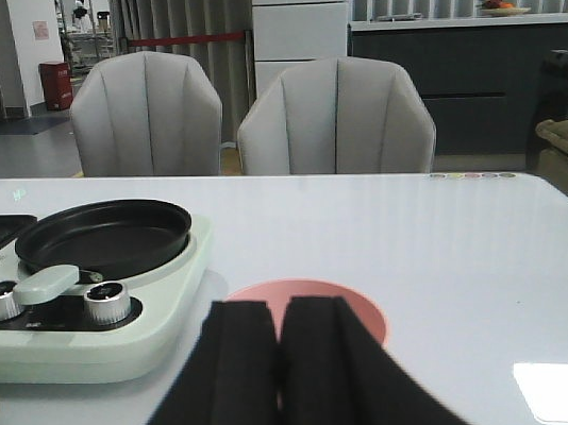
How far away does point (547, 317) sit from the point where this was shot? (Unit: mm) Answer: 489
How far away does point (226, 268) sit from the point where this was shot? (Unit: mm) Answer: 593
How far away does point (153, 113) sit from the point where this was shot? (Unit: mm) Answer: 1786
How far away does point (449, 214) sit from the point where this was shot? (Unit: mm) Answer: 730
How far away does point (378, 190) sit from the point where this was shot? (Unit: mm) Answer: 829
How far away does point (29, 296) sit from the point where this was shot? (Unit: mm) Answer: 357
